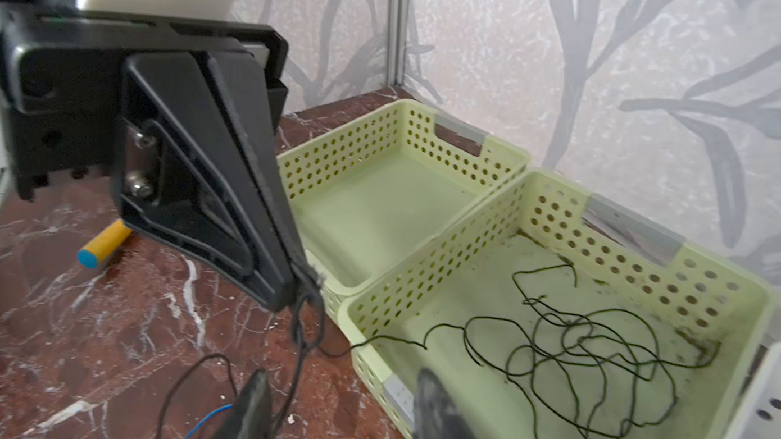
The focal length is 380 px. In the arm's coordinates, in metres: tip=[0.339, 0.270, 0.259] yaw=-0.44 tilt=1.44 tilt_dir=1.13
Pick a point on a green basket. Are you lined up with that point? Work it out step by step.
Green basket: pixel (629, 265)
Where the gripper would land if it went straight down: below the picture
Offset right in the picture ≈ 0.281 m
Offset up in the picture ≈ 0.215 m
Picture right, in the arm's axes = (cos(yaw), sin(yaw)) = (cos(-0.44), sin(-0.44)) = (0.905, -0.426)
Picture up, in the arm's axes = (-sin(yaw), cos(yaw)) = (0.426, 0.905)
Move = offset right · picture right + offset up · picture up = 0.281 · (0.905, -0.426) + 0.215 · (0.426, 0.905) = (0.346, 0.075) m
Target = tip + move = (0.339, 0.270) + (0.346, 0.075) = (0.685, 0.345) m
Distance to move = √(0.346² + 0.075²) = 0.354 m
Lined up (within 0.02 m)? 0.354 ≥ 0.02, so no
